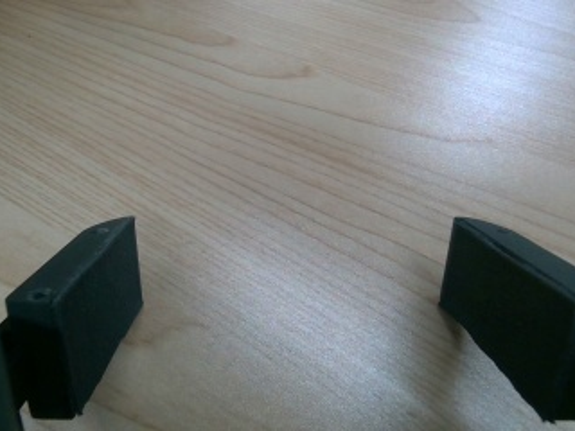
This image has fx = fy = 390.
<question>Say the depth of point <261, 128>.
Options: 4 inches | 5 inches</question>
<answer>5 inches</answer>
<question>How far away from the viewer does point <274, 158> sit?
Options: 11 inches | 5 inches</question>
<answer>5 inches</answer>
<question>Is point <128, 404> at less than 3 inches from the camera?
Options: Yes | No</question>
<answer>No</answer>
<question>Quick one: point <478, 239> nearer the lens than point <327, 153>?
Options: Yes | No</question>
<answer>Yes</answer>
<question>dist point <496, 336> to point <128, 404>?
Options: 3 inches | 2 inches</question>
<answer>3 inches</answer>
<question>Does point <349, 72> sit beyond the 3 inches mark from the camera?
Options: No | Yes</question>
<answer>Yes</answer>
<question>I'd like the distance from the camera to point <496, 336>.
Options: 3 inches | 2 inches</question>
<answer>3 inches</answer>
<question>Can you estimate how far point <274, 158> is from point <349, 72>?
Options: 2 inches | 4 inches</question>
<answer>2 inches</answer>
